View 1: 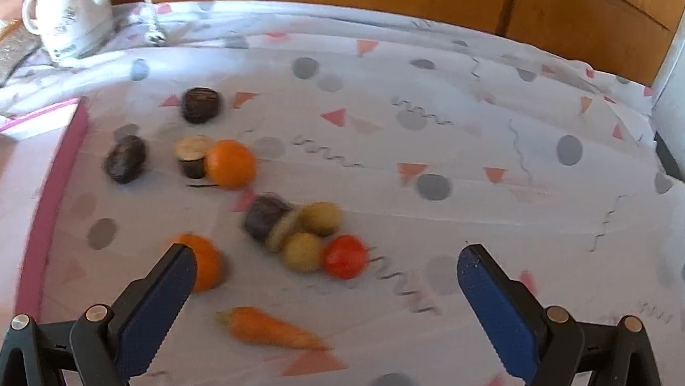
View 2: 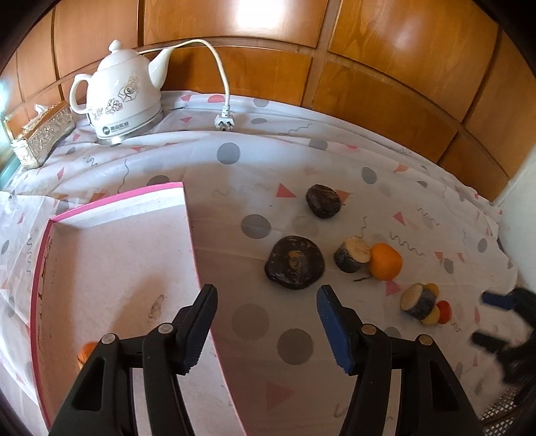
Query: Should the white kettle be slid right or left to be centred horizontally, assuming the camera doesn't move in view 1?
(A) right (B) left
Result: A
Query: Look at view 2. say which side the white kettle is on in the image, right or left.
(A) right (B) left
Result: B
